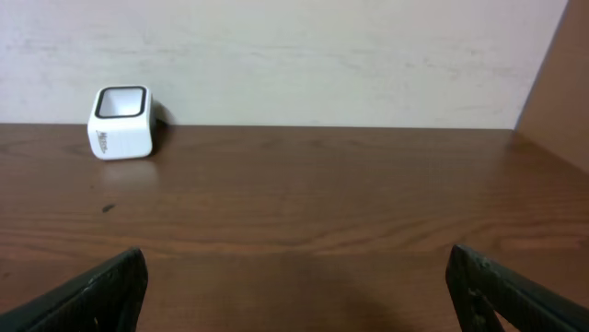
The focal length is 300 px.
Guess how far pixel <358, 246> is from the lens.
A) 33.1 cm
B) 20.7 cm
A
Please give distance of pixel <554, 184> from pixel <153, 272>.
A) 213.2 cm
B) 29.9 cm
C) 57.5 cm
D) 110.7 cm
C
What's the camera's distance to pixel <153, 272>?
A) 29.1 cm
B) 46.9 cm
A
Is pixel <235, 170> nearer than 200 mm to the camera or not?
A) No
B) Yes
A
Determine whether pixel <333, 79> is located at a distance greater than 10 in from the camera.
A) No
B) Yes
B
